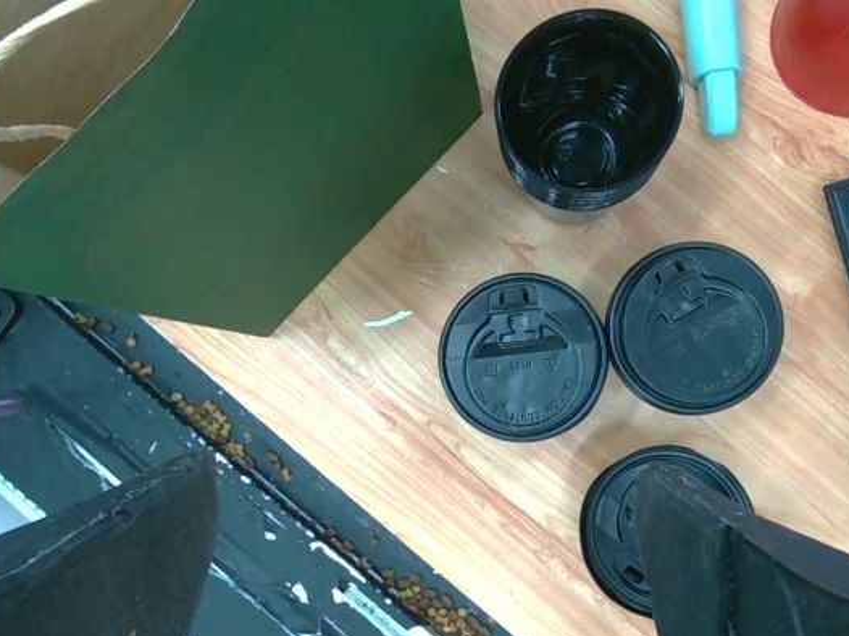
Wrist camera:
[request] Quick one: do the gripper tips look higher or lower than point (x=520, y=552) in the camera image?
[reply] Higher
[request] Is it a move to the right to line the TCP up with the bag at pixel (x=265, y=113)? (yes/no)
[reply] No
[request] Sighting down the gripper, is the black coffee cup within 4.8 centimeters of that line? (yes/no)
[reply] No
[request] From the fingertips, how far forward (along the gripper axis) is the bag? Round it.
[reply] Approximately 17 centimeters
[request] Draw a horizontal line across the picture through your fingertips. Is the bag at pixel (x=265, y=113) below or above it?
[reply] Above
